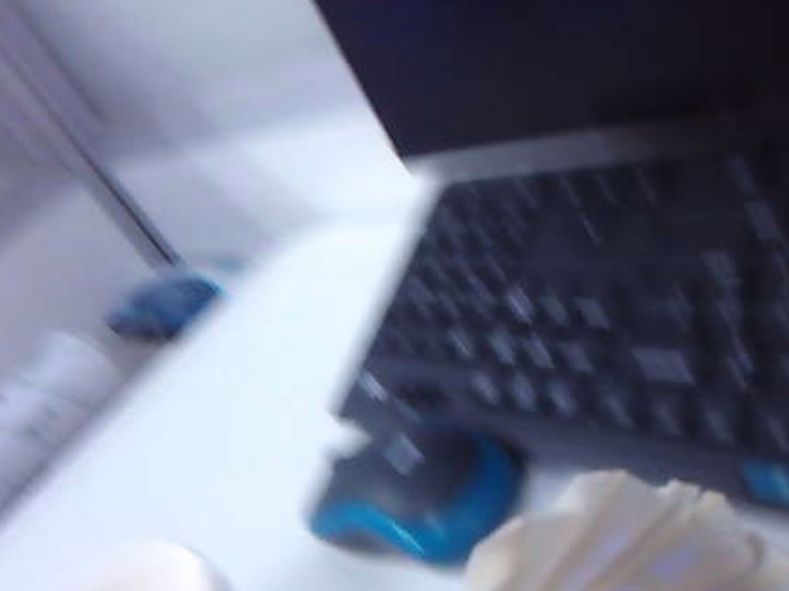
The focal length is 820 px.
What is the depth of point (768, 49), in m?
0.262
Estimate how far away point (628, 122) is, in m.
0.311
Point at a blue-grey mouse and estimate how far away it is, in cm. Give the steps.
Location: (423, 488)
Opposite edges: (405, 551), (430, 425)
Apparent span = sqrt((430 - 405)**2 + (551 - 425)**2) = 128 px
Actual span ~ 4.8 cm
Distance = focal length * actual span / apparent span = 820 * 4.8 / 128 = 30.8 cm
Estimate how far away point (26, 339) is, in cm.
69.7
